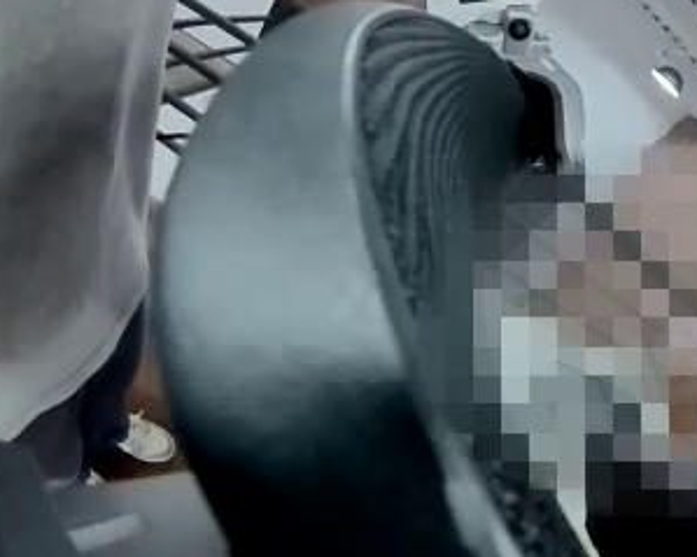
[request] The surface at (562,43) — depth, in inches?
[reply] 160.6
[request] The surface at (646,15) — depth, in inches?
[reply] 123.1
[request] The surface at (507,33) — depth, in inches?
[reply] 8.5
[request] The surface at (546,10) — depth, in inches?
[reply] 153.7
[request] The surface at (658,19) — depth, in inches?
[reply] 119.7
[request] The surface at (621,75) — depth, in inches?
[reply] 153.1
